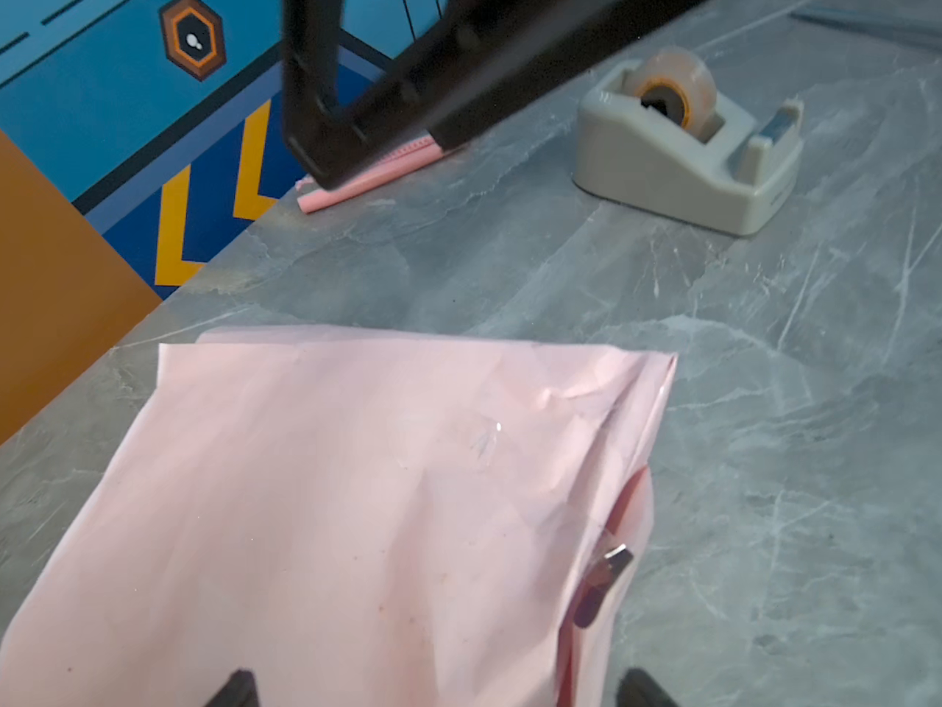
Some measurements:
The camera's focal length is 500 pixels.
Prompt: From the camera's view, to sweep the beige tape dispenser seen at column 685, row 169 away from the gripper, do you sweep to the left?
Response: no

Prompt: Imagine wiping the image blank with a sideways stroke beginning at the right border. Does the beige tape dispenser seen at column 685, row 169 vanish ahead of the centre point?
Response: yes

